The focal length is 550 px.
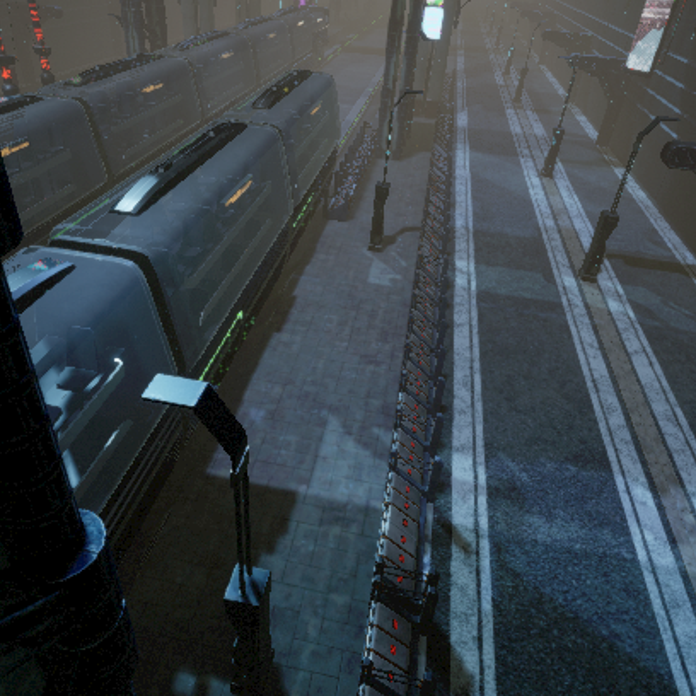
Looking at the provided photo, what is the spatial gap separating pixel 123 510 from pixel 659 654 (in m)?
9.06

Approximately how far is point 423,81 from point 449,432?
2874 centimetres

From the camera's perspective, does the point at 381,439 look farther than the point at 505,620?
Yes

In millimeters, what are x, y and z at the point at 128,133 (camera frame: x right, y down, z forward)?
(-9326, -9127, 22301)

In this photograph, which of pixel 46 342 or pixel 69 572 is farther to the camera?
pixel 46 342

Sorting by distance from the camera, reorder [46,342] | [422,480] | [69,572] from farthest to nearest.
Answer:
[422,480] → [46,342] → [69,572]

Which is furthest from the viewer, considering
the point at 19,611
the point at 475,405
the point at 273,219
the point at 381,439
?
the point at 273,219

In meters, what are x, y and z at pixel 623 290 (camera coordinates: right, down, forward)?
(9.49, -2.03, 19.03)

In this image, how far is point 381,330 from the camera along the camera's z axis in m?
16.1

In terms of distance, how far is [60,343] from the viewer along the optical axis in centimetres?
934

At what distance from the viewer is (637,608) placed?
1008 centimetres

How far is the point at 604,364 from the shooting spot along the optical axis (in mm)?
15661

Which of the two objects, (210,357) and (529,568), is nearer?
(529,568)

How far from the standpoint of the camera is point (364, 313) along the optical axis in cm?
1672

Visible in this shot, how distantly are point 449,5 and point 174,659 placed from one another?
35186mm

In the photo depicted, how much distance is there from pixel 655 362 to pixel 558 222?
9.42 m

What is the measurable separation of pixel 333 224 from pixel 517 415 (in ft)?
37.2

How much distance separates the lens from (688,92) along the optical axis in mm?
23595

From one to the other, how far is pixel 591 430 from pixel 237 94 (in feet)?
88.1

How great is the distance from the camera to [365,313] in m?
16.7

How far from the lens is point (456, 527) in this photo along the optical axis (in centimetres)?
1103

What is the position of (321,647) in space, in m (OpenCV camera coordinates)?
(-0.44, 4.73, 9.09)

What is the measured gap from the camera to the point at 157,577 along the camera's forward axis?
9.73 m
